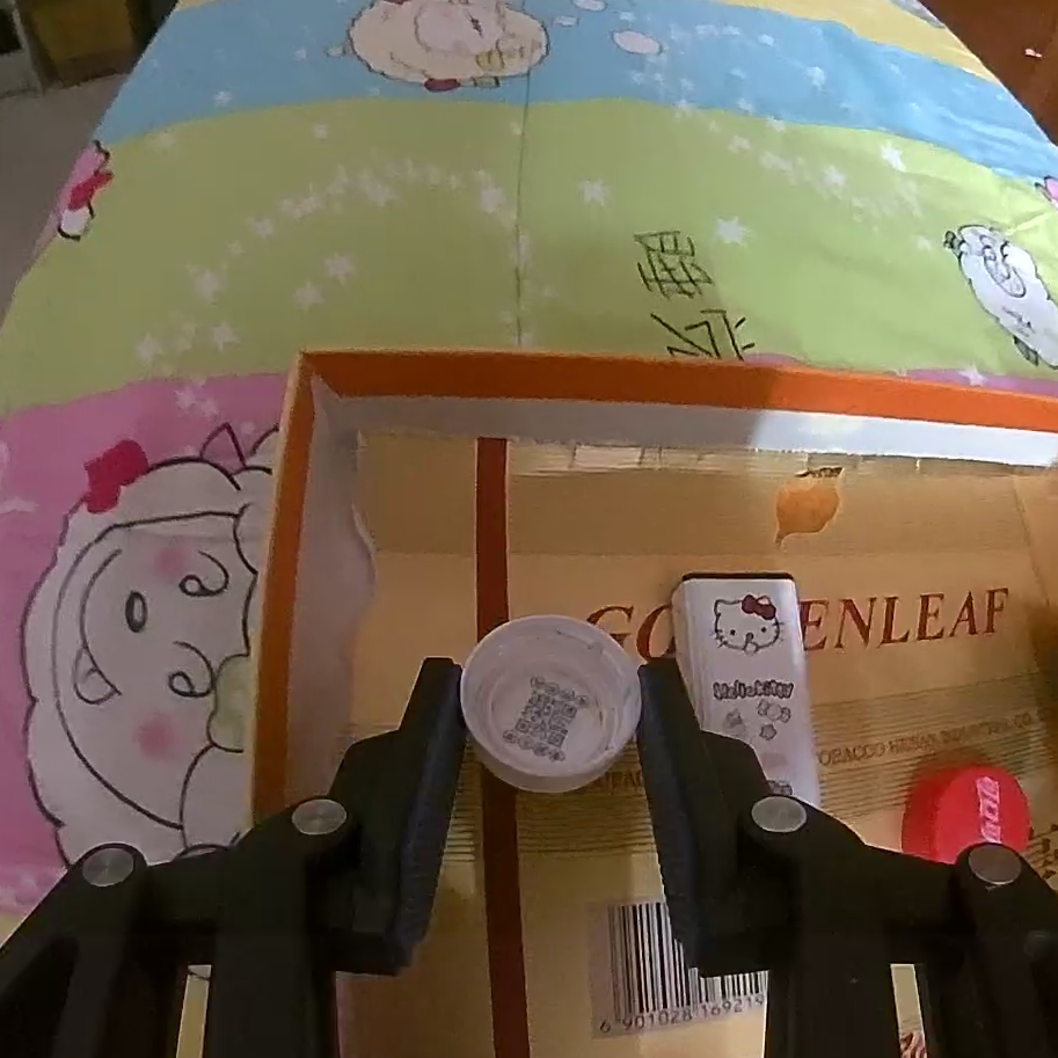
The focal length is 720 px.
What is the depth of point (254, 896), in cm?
6.3
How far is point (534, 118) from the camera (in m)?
0.231
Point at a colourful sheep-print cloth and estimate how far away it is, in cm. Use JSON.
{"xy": [442, 126], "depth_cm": 22.4}
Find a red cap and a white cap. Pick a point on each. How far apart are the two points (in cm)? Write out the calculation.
Red cap: pixel (963, 807), depth ~ 12.1 cm
White cap: pixel (552, 692), depth ~ 12.1 cm
Difference in the image plane ~ 9.1 cm
Depth difference = 12.1 - 12.1 = 0.0 cm
Distance = sqrt(difference in the image plane**2 + depth difference**2) = sqrt(9.1**2 + 0.0**2) = 9.1 cm
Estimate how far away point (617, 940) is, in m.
0.115
